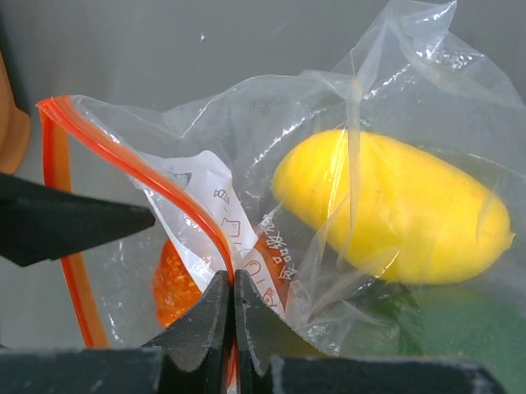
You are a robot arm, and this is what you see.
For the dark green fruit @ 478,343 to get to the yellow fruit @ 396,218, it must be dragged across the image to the left.
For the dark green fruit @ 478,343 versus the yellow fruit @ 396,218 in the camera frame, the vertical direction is down.
